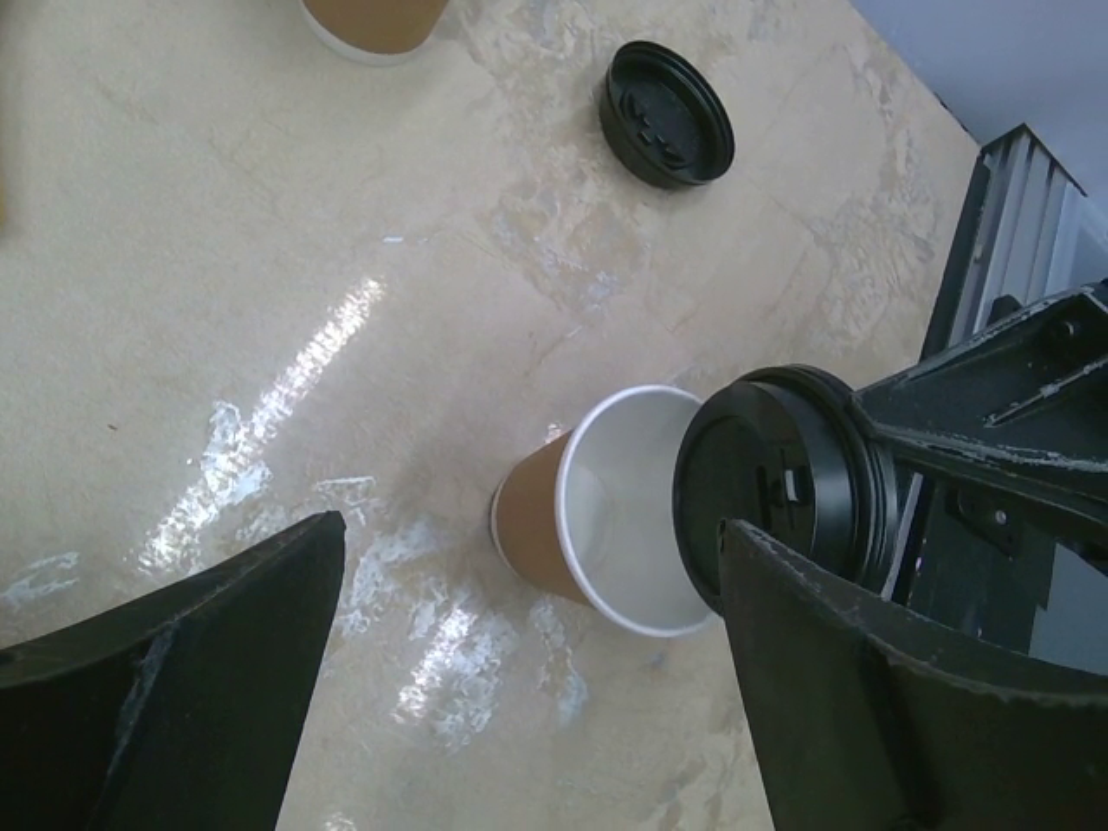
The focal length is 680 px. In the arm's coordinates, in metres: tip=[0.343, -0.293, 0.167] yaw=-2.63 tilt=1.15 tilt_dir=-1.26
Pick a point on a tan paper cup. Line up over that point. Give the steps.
Tan paper cup: at (378, 33)
Where the gripper would land: (394, 568)
Gap right in the image ≈ -0.030 m
Gap up in the image ≈ 0.237 m
Image right, in the arm's axes = (cos(yaw), sin(yaw)) = (cos(-2.63), sin(-2.63)) = (-0.872, -0.490)
Image up, in the arm's axes = (-sin(yaw), cos(yaw)) = (0.490, -0.872)
Move = gap right × image right + gap up × image up = -0.030 × (-0.872, -0.490) + 0.237 × (0.490, -0.872) = (0.142, -0.192) m
Goal = tip + move = (0.343, -0.293) + (0.142, -0.192) = (0.485, -0.485) m
Length of the move = √(0.142² + (-0.192)²) = 0.239 m
Lined up before the move (within 0.02 m)? 0.239 ≥ 0.02, so no
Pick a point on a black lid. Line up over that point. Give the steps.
Black lid: at (663, 120)
Where the gripper would land: (394, 568)
Gap right in the image ≈ 0.140 m
Gap up in the image ≈ 0.263 m
Image right, in the arm's axes = (cos(yaw), sin(yaw)) = (cos(-2.63), sin(-2.63)) = (-0.872, -0.490)
Image up, in the arm's axes = (-sin(yaw), cos(yaw)) = (0.490, -0.872)
Move = gap right × image right + gap up × image up = 0.140 × (-0.872, -0.490) + 0.263 × (0.490, -0.872) = (0.007, -0.298) m
Goal = tip + move = (0.343, -0.293) + (0.007, -0.298) = (0.350, -0.591) m
Length of the move = √(0.007² + (-0.298)²) = 0.298 m
Lined up before the move (within 0.02 m)? 0.298 ≥ 0.02, so no
